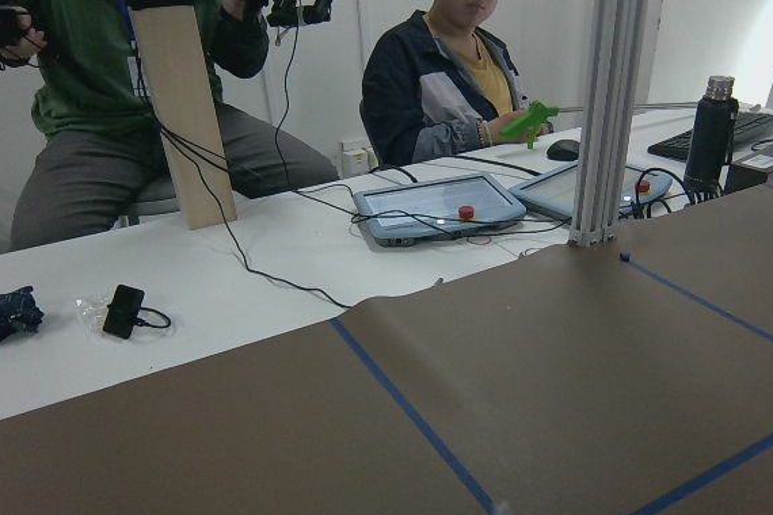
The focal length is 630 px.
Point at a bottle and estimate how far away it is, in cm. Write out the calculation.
Pixel: (709, 151)
Endpoints: (691, 135), (731, 143)
Apparent size = sqrt((731 - 691)**2 + (143 - 135)**2) = 41 px
True size ~ 7.8 cm
Distance = focal length * true size / apparent size = 630 * 7.8 / 41 = 119.9 cm
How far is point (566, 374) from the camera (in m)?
0.650
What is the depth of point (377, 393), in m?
0.633
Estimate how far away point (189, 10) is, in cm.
107.3
